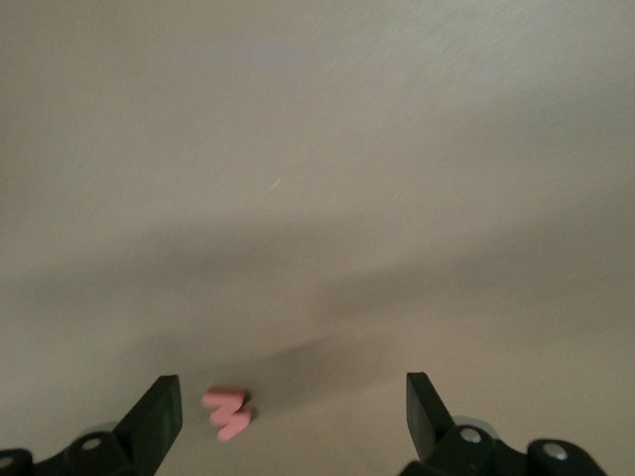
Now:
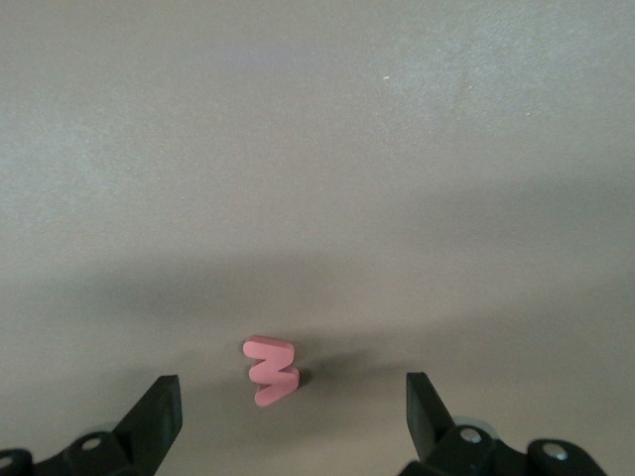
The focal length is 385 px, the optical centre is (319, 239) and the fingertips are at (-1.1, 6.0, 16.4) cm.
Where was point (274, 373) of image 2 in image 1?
[230, 416]
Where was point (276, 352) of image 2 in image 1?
[229, 400]
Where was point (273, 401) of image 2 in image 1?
[231, 436]
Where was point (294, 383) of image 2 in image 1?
[247, 420]
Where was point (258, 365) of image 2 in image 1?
[216, 411]
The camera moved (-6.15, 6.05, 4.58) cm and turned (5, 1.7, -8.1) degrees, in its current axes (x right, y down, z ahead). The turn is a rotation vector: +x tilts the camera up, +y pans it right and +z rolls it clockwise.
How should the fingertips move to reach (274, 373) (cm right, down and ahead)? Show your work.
Match in image 1: (230, 416)
Lens distortion: small
Corrected for the turn = (230, 416) rotated by (-5, -1.7, 8.1) degrees = (186, 444)
Parallax in x = 186 - 274 = -88 px
Pixels from centre = 186 - 319 = -133 px
Depth = (focal length * move right - pixels from centre * move ahead) / parallax = (385 * (-6.15) - (-133) * 4.58) / (-88) = (-2367.75 - (-609.14)) / (-88) = -1758.61 / (-88) = 20.0 cm
Right of the camera = (x - centre x) * depth / focal length = (274 - 319) * 20.0 / 385 = -2.3 cm
Down from the camera = (y - centre y) * depth / focal length = (373 - 239) * 20.0 / 385 = 7.0 cm
Offset = (right, down, depth) - fingertips = (-2.3, 7.0, 20.0) - (-1.1, 6.0, 16.4) = (-1.2, 1.0, 3.6) cm
Would the fingertips close on that exact spot? no
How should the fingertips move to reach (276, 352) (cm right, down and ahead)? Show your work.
Match in image 1: (229, 400)
Lens distortion: small
Corrected for the turn = (229, 400) rotated by (-5, -1.7, 8.1) degrees = (188, 426)
Parallax in x = 188 - 276 = -88 px
Pixels from centre = 188 - 319 = -131 px
Depth = (focal length * move right - pixels from centre * move ahead) / parallax = (385 * (-6.15) - (-131) * 4.58) / (-88) = (-2367.75 - (-599.98)) / (-88) = -1767.77 / (-88) = 20.1 cm
Right of the camera = (x - centre x) * depth / focal length = (276 - 319) * 20.1 / 385 = -2.2 cm
Down from the camera = (y - centre y) * depth / focal length = (352 - 239) * 20.1 / 385 = 5.9 cm
Offset = (right, down, depth) - fingertips = (-2.2, 5.9, 20.1) - (-1.1, 6.0, 16.4) = (-1.1, -0.1, 3.7) cm
Would the fingertips close on that exact spot? no
